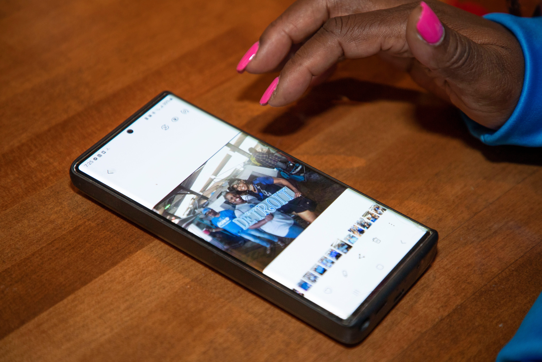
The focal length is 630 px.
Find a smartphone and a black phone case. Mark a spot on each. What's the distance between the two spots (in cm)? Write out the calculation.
Smartphone: pixel (257, 216), depth: about 30.6 cm
Black phone case: pixel (254, 275), depth: about 28.8 cm
Gap across the image: about 2.6 cm
Depth gap = 30.6 - 28.8 = 1.8 cm
Total distance = sqrt(gap across the image^2 + depth gap^2) = sqrt(2.6^2 + 1.8^2) = 3.2 cm
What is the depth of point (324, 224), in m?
0.305
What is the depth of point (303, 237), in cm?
30.0
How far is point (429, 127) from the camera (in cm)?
35.9
